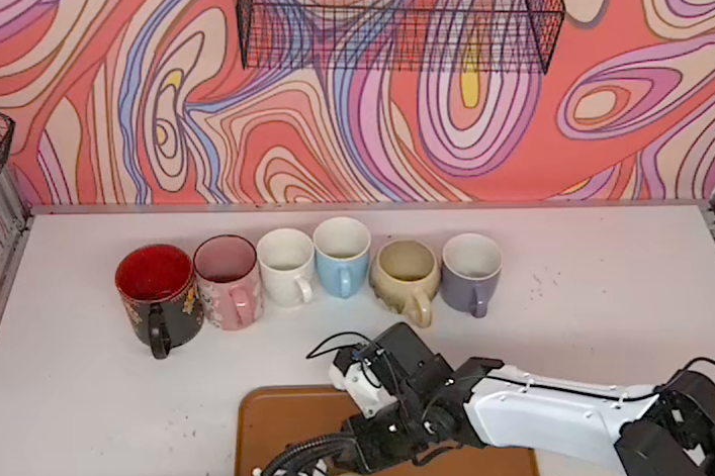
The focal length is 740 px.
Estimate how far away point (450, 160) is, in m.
1.207
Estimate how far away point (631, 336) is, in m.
1.084
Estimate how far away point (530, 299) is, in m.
1.117
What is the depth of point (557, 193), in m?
1.265
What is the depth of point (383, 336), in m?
0.762
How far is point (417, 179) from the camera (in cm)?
124.0
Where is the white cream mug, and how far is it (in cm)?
(284, 254), 107.1 cm
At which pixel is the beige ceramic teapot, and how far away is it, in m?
(406, 267), 1.110 m
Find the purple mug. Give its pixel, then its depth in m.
(469, 270), 1.108 m
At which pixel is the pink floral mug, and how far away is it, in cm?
(226, 277), 100.4 cm
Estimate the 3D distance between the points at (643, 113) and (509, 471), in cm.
59.9
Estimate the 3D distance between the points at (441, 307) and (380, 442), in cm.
32.6
